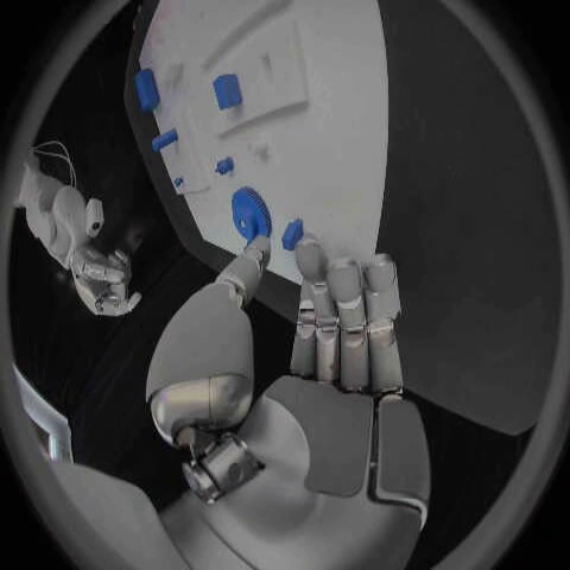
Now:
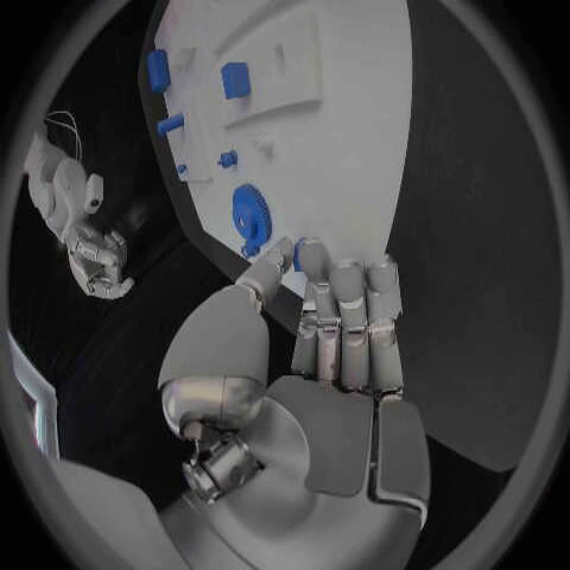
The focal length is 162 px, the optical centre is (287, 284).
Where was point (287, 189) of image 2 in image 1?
[284, 187]
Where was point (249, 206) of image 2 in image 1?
[249, 207]
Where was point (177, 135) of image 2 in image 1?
[171, 151]
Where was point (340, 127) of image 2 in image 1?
[327, 124]
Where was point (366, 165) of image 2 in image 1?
[354, 155]
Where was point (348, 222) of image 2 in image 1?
[343, 209]
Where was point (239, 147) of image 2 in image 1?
[234, 154]
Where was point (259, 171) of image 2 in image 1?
[255, 174]
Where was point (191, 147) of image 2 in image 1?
[187, 160]
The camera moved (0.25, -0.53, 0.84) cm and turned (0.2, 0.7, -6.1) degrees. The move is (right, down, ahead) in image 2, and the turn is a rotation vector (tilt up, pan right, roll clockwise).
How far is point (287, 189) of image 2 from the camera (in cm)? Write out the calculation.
In image 1: (284, 187)
Lens distortion: too large to triangulate
Estimated depth ≈ 12.3 cm
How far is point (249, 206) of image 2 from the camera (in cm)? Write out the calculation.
In image 1: (249, 207)
Lens distortion: too large to triangulate
Estimated depth ≈ 14.3 cm
